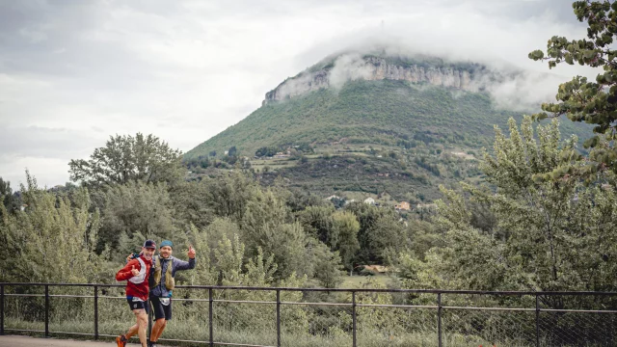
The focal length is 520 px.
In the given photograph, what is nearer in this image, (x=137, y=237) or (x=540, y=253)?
(x=540, y=253)

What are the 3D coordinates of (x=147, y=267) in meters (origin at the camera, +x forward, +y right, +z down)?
(8.09, -2.47, 1.45)

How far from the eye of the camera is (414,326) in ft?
37.2

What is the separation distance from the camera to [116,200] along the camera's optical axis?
3778 cm

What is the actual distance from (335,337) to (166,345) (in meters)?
3.12

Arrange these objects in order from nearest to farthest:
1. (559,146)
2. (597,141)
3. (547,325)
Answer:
1. (597,141)
2. (547,325)
3. (559,146)

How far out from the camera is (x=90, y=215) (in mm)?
24781

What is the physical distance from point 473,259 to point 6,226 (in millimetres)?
16991

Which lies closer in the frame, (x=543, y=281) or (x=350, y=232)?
(x=543, y=281)

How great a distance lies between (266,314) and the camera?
44.3ft

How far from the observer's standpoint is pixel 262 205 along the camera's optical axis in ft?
130

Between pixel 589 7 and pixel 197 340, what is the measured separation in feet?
26.9

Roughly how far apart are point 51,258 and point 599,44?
17.6 m

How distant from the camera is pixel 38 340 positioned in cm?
1041

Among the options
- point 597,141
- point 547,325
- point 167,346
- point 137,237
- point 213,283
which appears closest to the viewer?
point 597,141

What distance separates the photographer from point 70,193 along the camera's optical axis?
4659cm

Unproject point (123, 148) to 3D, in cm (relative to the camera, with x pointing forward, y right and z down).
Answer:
(5062, -1781, -237)

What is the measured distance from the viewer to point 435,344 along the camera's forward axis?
8.78 metres

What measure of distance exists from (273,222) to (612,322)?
28681mm

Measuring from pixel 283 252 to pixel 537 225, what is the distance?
2427cm

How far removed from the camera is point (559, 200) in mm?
15281

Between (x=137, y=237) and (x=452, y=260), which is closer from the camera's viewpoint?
(x=452, y=260)

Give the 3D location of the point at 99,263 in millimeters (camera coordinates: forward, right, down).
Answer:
(24797, -9861, 4258)
